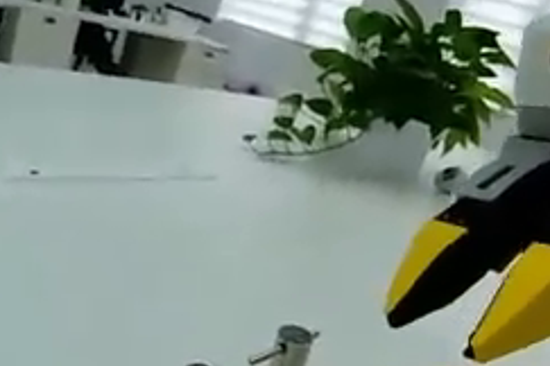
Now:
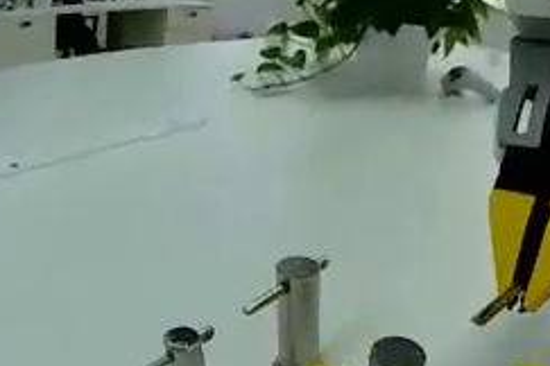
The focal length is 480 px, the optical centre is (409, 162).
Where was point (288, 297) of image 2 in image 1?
[283, 358]
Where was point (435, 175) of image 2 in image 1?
hidden
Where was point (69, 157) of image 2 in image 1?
[86, 179]
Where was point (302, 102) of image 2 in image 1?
[304, 176]
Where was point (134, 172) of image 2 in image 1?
[146, 211]
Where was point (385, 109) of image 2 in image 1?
[380, 197]
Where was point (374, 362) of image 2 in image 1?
out of view
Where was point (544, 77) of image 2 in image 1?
moved
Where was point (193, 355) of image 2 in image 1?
out of view
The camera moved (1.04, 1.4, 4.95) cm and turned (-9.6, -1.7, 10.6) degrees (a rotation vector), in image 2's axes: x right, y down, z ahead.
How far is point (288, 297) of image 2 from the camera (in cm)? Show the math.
Same point in image 1: (283, 358)
Lens distortion: too large to triangulate
Depth ≈ 19.1 cm
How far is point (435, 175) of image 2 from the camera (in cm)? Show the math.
Same point in image 1: hidden, so can't triangulate
Depth ≈ 49.7 cm
